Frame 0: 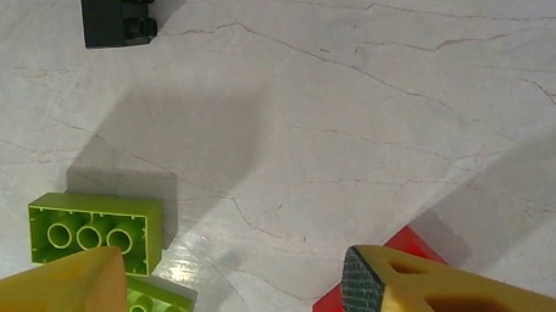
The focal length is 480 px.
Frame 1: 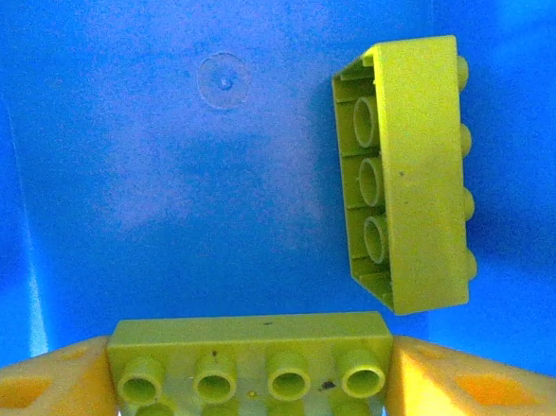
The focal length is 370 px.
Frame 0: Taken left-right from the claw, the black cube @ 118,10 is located 4.9 cm left.
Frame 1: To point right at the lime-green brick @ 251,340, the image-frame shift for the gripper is up.
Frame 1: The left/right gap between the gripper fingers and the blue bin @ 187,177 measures 1.9 cm left.
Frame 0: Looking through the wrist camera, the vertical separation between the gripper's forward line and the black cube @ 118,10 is 1.4 cm up.
